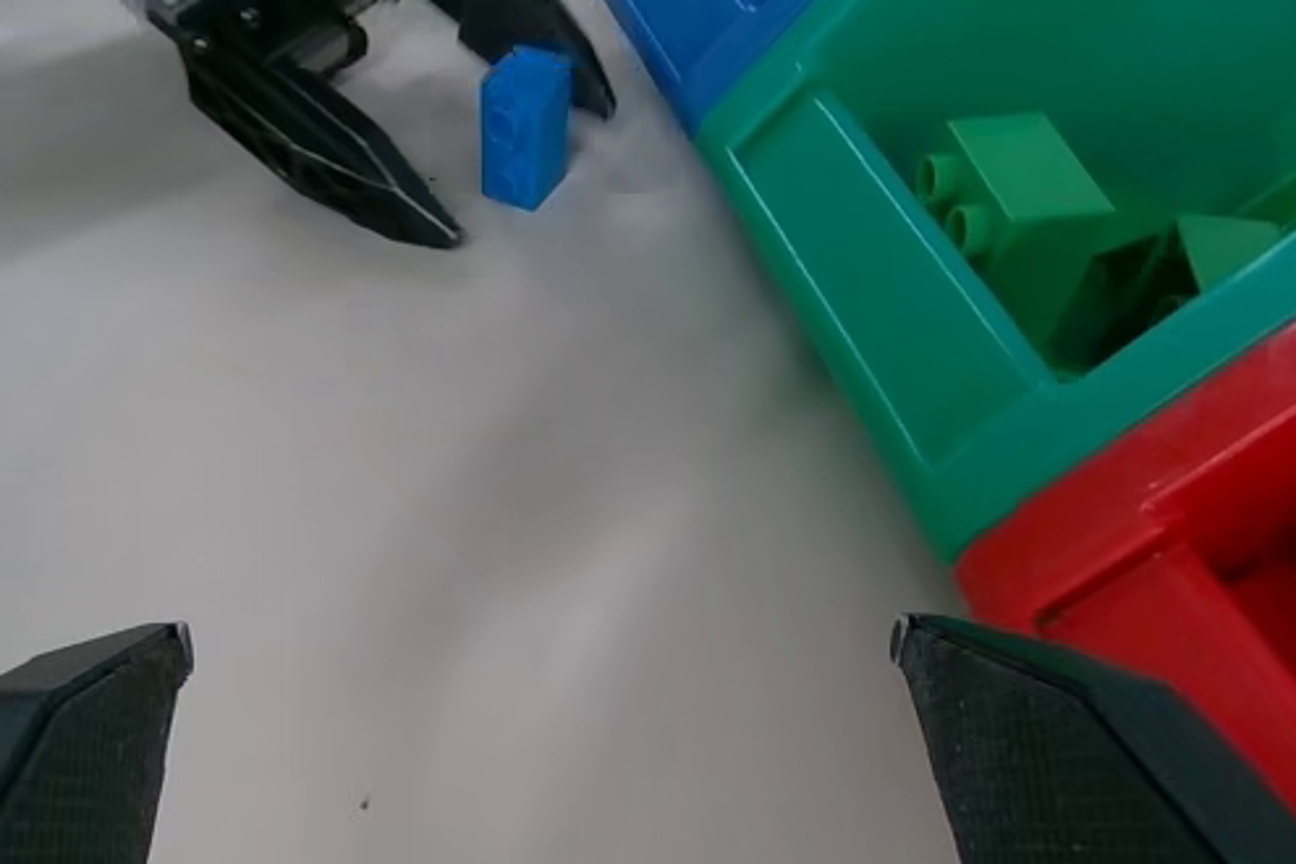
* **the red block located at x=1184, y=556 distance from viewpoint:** 13.7 cm
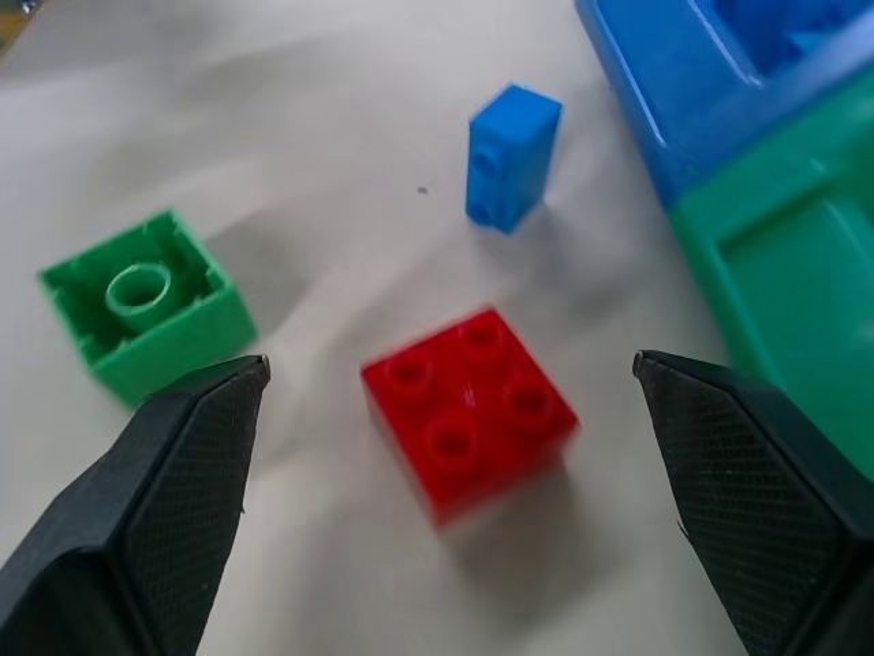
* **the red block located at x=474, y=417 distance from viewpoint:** 10.6 cm
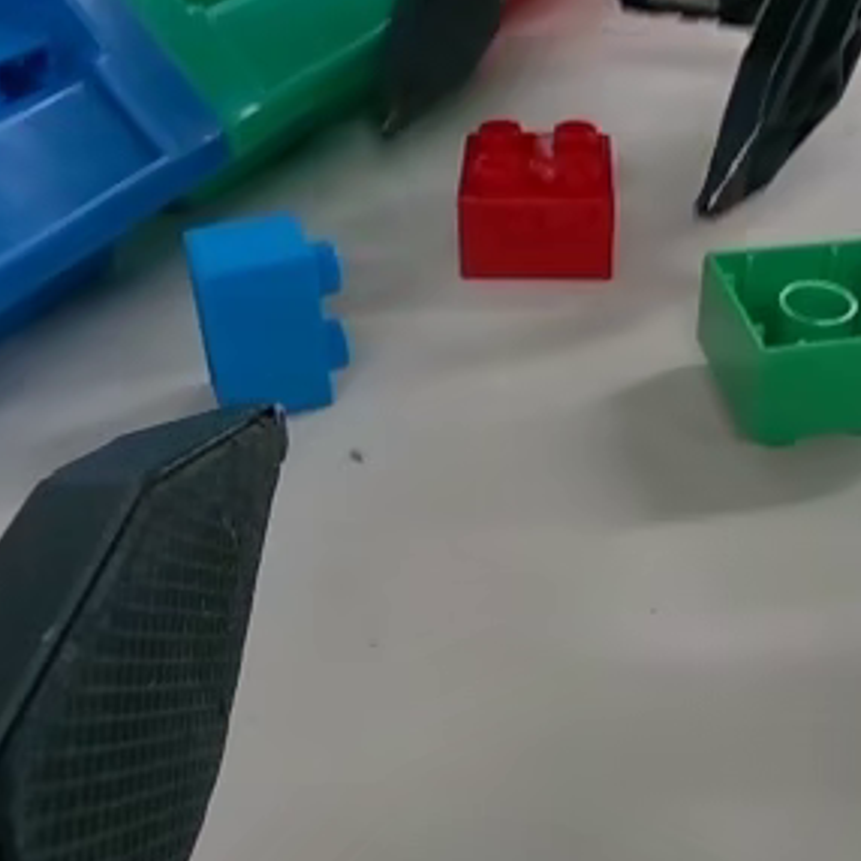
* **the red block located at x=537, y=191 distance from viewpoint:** 24.3 cm
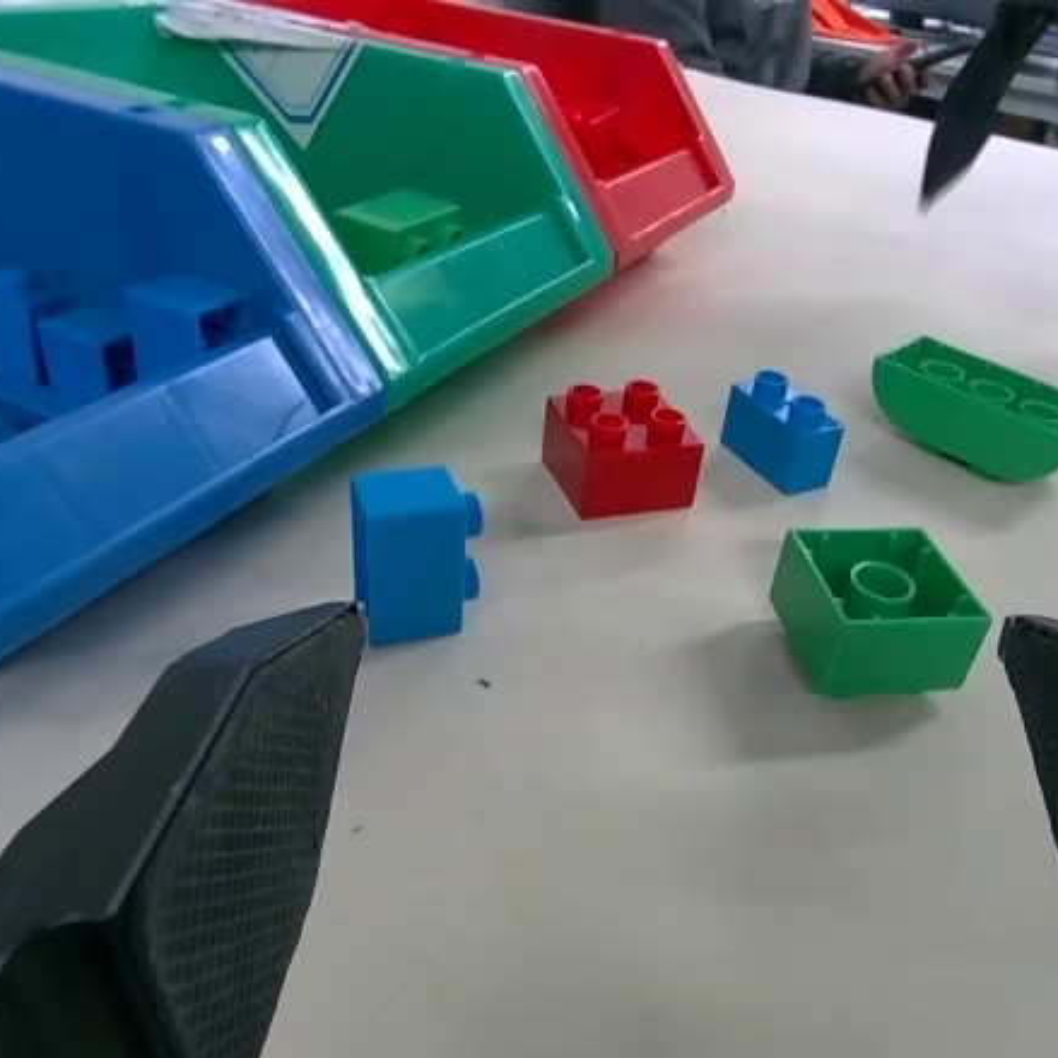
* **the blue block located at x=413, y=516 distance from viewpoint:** 18.1 cm
